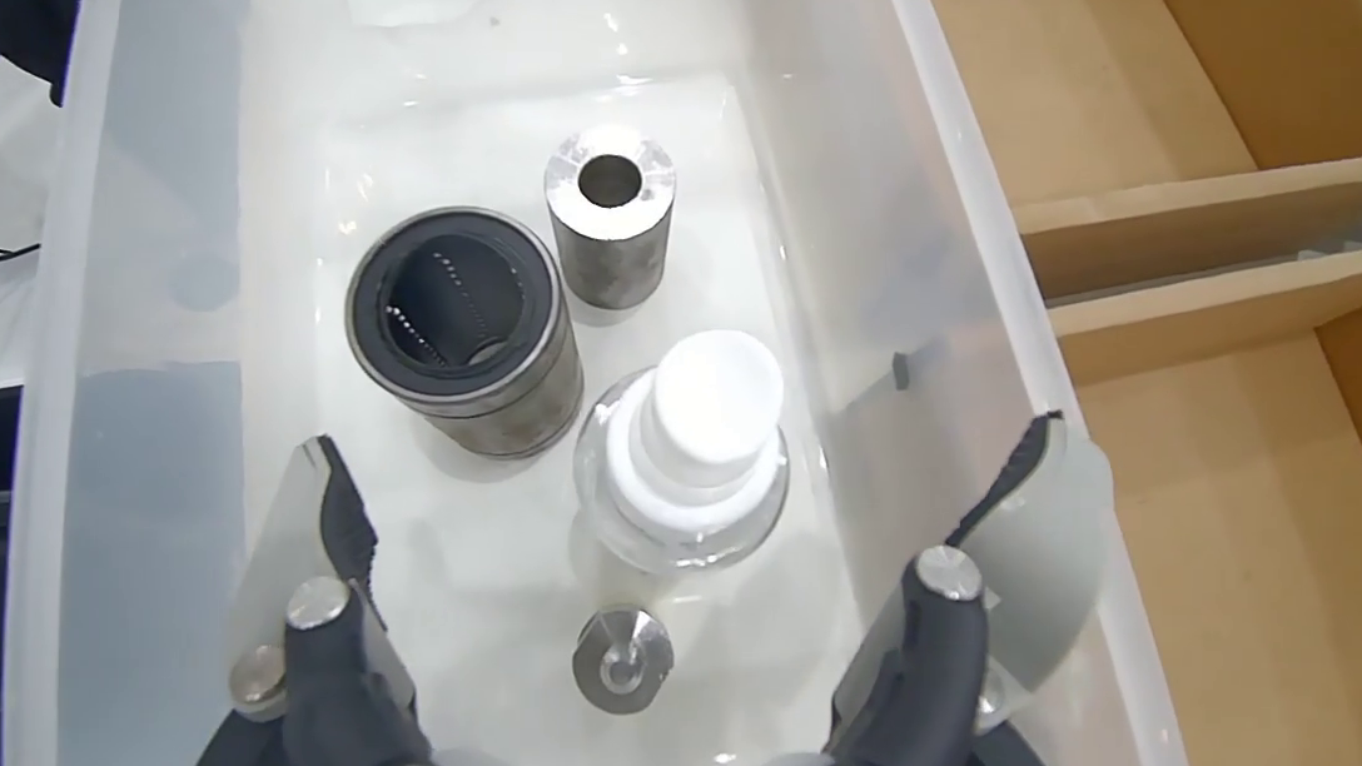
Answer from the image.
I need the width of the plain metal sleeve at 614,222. 35 mm.
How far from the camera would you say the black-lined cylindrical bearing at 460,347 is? 195 mm.
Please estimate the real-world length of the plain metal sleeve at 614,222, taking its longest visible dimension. 58 mm.
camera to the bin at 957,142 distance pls 126 mm.
